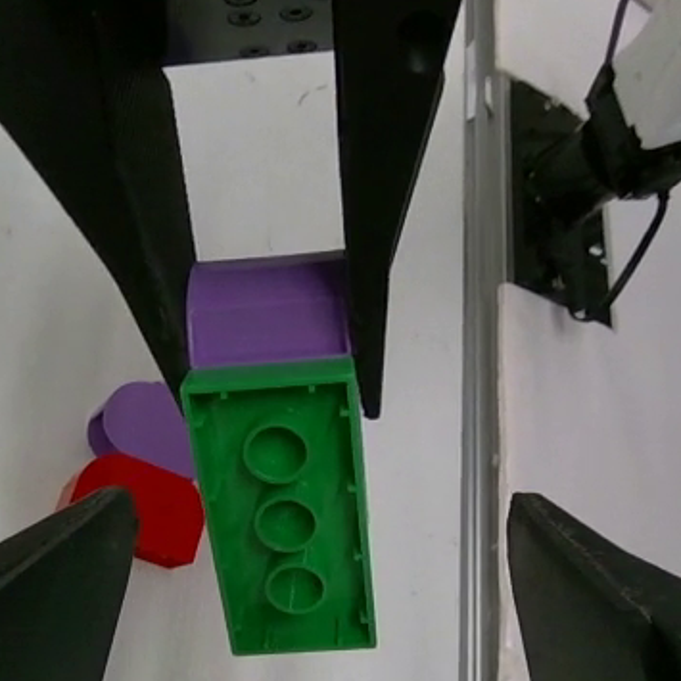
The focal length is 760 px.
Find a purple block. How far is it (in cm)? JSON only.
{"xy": [258, 311], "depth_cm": 14.6}
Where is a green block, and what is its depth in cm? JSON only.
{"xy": [275, 434], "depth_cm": 14.6}
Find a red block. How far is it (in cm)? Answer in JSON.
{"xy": [169, 501], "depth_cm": 35.8}
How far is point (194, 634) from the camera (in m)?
0.381
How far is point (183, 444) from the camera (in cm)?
37.0
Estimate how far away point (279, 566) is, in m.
0.154
